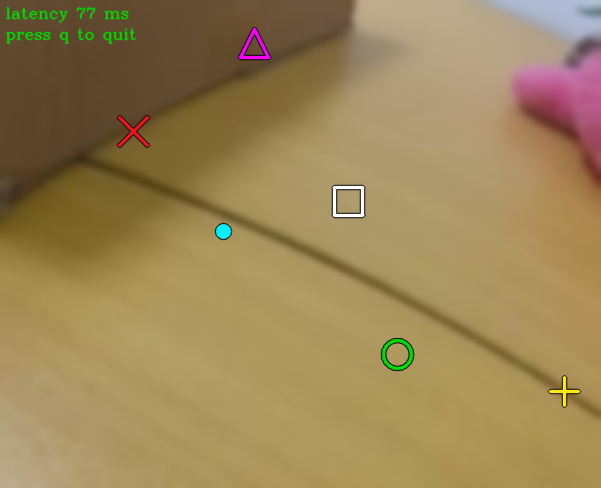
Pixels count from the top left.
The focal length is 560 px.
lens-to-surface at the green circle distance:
163 mm.
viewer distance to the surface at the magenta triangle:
298 mm.
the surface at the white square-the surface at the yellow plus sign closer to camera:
The surface at the yellow plus sign.
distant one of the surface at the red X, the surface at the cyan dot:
The surface at the red X.
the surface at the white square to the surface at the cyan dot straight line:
56 mm.
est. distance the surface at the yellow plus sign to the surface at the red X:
200 mm.
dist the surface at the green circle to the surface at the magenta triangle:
204 mm.
